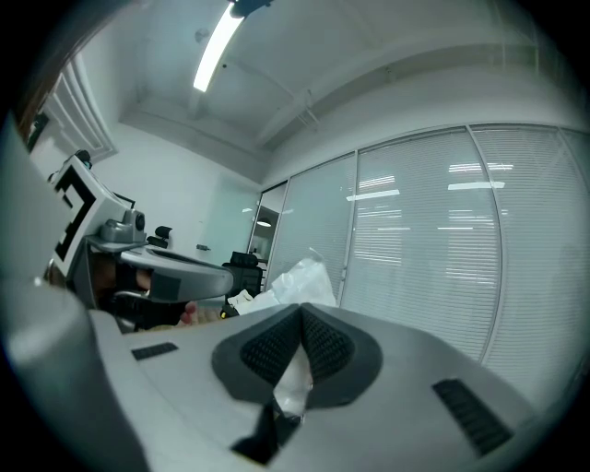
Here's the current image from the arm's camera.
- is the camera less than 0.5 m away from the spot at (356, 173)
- No
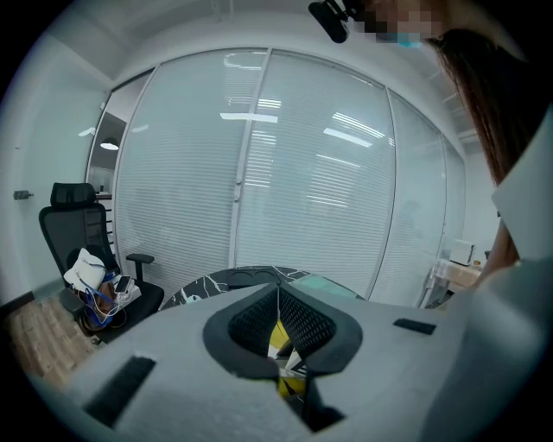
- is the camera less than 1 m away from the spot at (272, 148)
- Yes
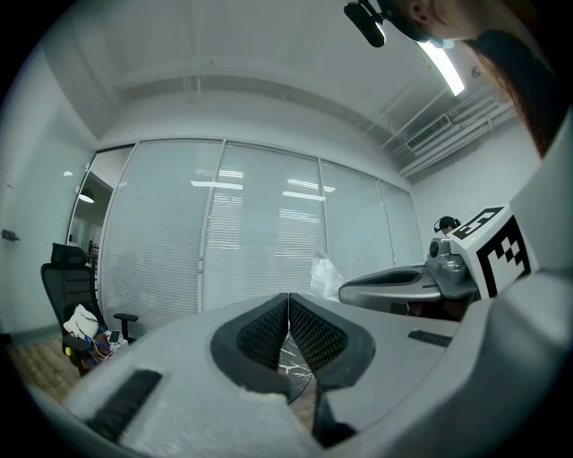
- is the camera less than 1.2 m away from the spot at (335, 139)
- No
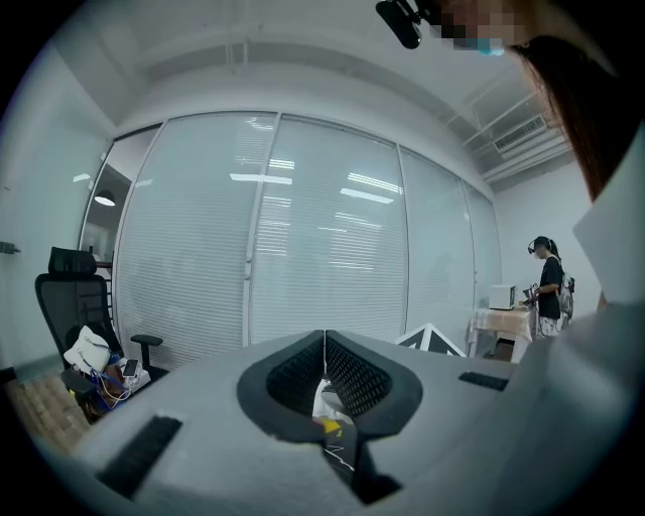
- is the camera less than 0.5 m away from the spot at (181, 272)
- No
